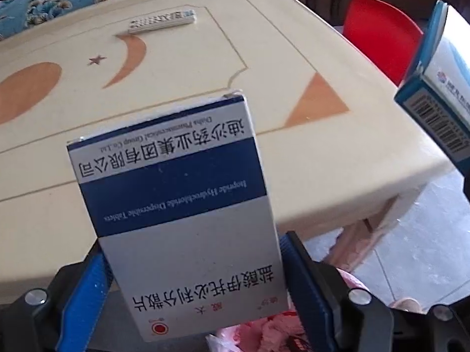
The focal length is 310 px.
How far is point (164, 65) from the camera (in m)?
0.495
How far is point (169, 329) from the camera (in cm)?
10.6
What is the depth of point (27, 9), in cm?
108.7
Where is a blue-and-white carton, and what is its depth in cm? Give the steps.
Location: (174, 188)
Opposite edges: (101, 246), (268, 199)
Size in the image = √((268 - 101)² + (246 - 199)²) = 173 px
Physical size ≈ 5.9 cm
Distance from the camera = focal length × physical size / size in the image = 310 × 5.9 / 173 = 10.6 cm
